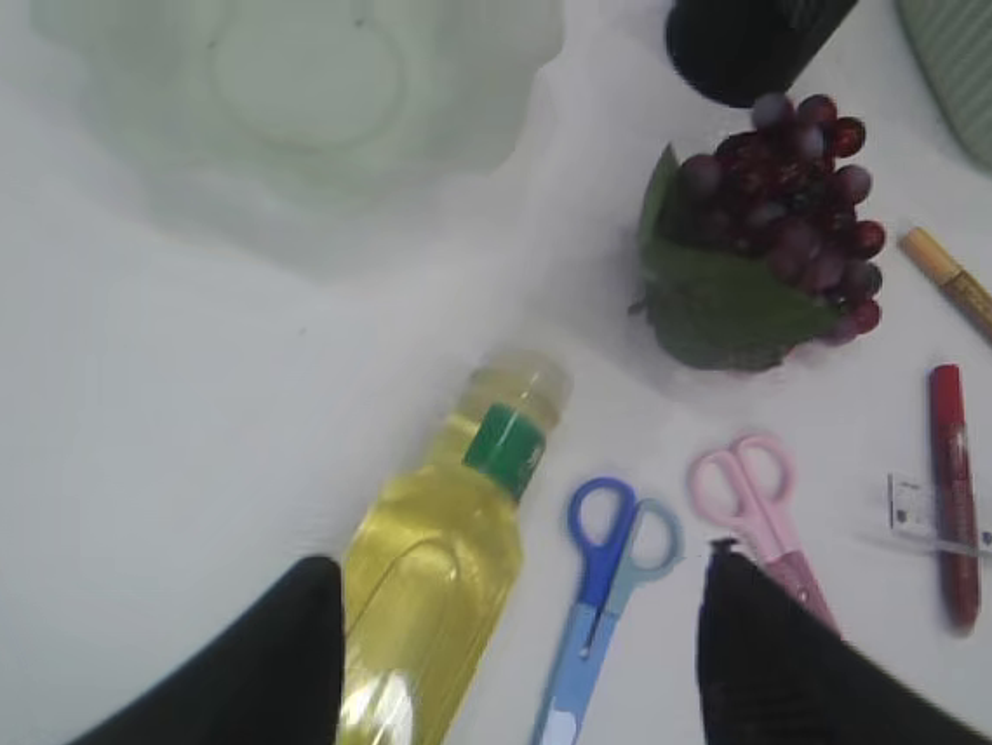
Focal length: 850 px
<question>To guard the blue scissors @ column 594, row 610 against a sideways collision with the pink scissors @ column 759, row 512, on which side of the blue scissors @ column 594, row 610 should a bumper go, right or left?
1. left 2. right</question>
<answer>2</answer>
<question>Suppose the bottle @ column 428, row 610 is centered in the frame; which way should the camera turn to center the blue scissors @ column 594, row 610 instead, left or right?
1. right 2. left</question>
<answer>1</answer>
<question>Viewing this image upside down (turned, not mirrored), which side of the bottle @ column 428, row 610 is the pink scissors @ column 759, row 512 on, left or right?
1. left 2. right</question>
<answer>1</answer>
